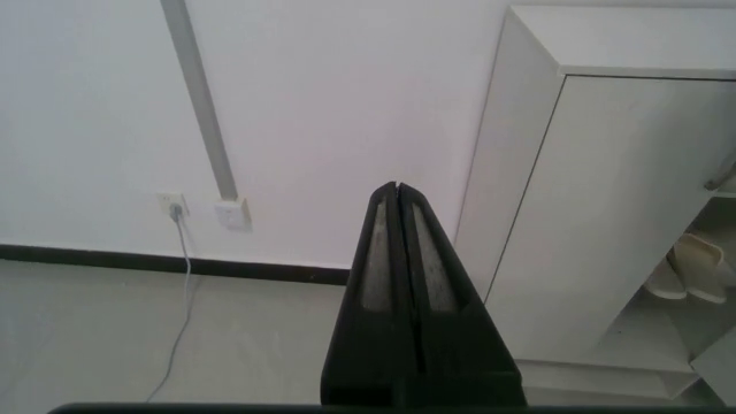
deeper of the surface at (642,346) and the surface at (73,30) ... The surface at (642,346)
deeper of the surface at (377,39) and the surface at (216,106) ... The surface at (216,106)
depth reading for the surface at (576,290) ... 62.7 cm
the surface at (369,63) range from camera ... 67.5 cm
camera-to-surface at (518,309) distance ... 67.1 cm
